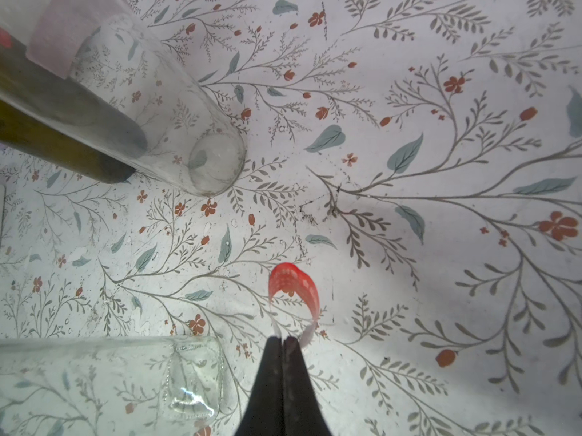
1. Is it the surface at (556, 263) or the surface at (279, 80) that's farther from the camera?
The surface at (279, 80)
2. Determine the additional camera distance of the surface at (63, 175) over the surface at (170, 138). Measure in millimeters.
171 mm
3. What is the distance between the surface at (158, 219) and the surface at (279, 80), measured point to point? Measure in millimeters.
181 mm
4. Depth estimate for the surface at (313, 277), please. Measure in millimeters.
186 mm
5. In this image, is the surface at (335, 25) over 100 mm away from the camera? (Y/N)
Y
